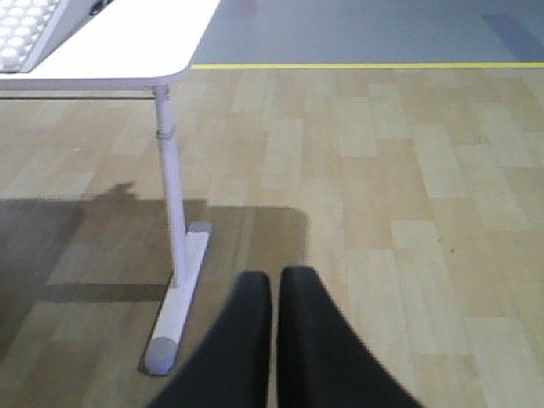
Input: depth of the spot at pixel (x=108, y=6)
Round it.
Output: The depth is 127 cm.
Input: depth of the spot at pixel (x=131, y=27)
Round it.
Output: The depth is 117 cm.
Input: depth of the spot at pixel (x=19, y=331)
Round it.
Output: The depth is 151 cm.
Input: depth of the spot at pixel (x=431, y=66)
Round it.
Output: The depth is 287 cm.
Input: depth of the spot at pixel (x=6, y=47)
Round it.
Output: The depth is 100 cm.
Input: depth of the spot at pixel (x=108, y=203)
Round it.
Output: The depth is 194 cm.
